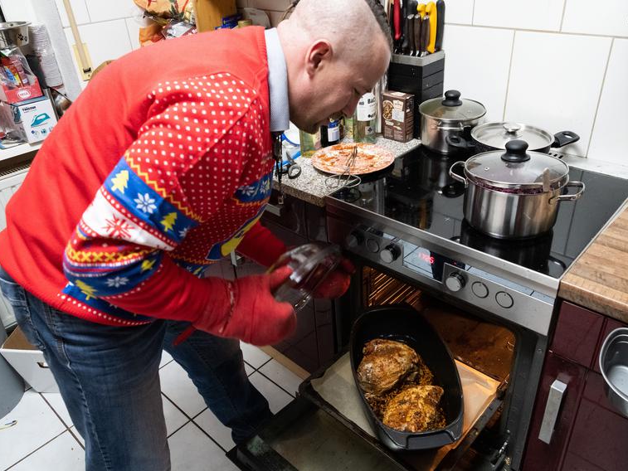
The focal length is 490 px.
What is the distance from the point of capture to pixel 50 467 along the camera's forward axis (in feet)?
5.34

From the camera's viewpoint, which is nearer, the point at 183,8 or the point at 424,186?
the point at 424,186

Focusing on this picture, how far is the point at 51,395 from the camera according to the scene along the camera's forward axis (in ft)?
6.28

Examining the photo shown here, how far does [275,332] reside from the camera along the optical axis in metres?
0.89

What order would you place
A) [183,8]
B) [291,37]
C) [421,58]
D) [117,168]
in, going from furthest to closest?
1. [183,8]
2. [421,58]
3. [291,37]
4. [117,168]

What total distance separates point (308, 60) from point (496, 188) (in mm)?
479

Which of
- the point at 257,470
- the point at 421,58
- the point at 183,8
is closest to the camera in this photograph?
the point at 257,470

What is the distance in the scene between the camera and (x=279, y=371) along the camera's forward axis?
6.28 feet

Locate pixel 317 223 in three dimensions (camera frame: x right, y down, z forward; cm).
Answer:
(1, -3, 135)

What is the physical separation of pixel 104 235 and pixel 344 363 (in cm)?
82

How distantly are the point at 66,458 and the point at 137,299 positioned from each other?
4.03 feet

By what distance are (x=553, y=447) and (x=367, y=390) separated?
0.43 meters

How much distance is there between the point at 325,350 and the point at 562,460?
771 mm

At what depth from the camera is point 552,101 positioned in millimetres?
1361

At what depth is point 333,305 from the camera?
148 centimetres

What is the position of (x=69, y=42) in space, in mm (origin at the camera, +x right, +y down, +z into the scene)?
(-1010, -797, 2041)

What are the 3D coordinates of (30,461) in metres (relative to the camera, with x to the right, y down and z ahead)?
(-0.95, 0.76, 1.66)

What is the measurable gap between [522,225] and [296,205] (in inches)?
24.7

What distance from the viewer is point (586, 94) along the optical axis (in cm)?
129

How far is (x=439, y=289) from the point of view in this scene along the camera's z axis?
110 cm

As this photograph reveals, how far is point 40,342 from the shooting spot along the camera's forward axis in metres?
1.03

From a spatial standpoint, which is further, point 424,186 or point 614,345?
point 424,186

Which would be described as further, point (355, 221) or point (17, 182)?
point (17, 182)
